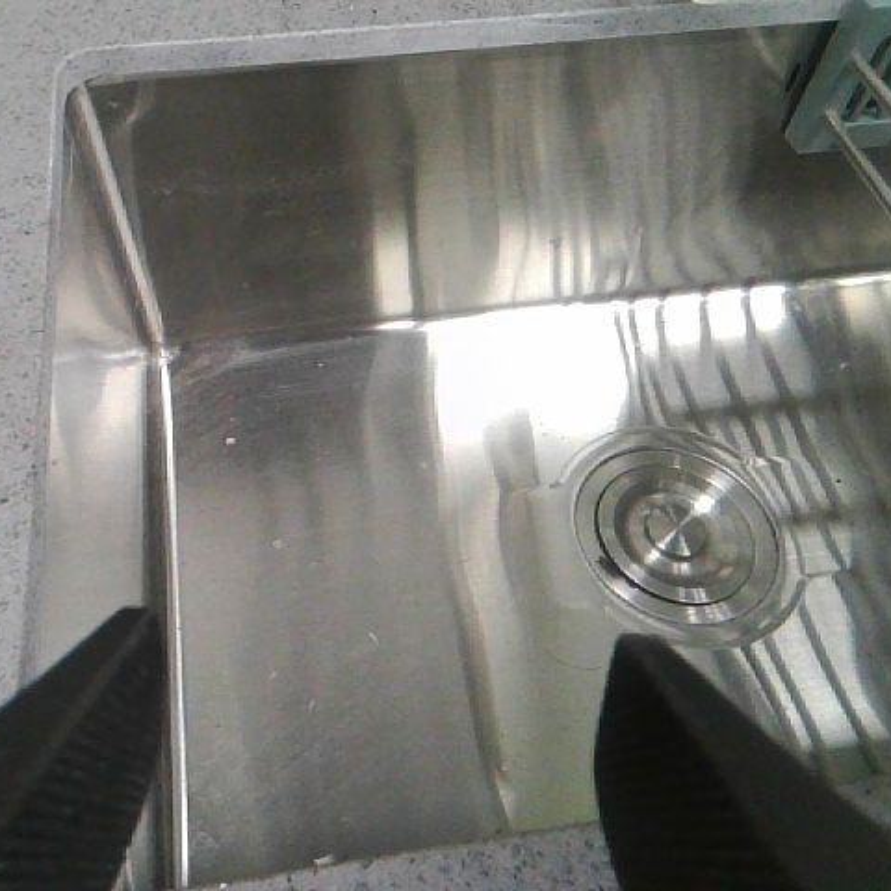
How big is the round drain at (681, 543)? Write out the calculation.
Physical span ~ 11.0 cm
Edge pixels: (649, 441), (707, 625)
Span in the image = sqrt((707 - 649)**2 + (625 - 441)**2) = 193 px
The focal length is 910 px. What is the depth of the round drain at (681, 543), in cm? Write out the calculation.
Depth = focal length * physical span / span in the image = 910 * 11.0 / 193 = 51.9 cm
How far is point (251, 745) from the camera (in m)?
0.43
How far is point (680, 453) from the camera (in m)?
0.53
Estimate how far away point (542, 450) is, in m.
0.53
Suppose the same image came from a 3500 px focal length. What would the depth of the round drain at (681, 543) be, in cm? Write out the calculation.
Depth = focal length * physical span / span in the image = 3500 * 11.0 / 193 = 199.5 cm
